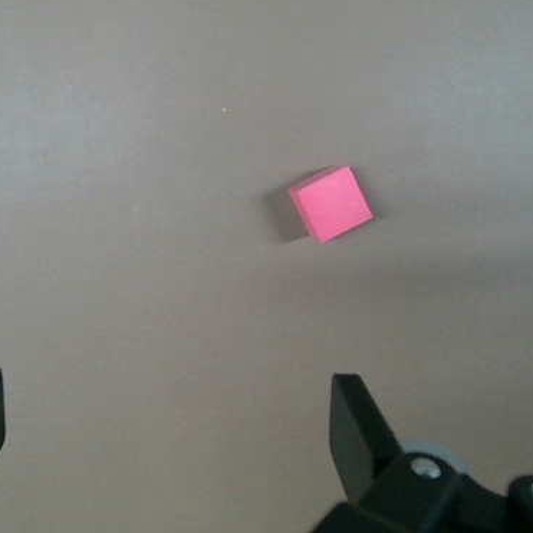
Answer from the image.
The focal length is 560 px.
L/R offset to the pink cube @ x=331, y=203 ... right by 14.0 cm
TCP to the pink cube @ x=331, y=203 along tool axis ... 40.6 cm
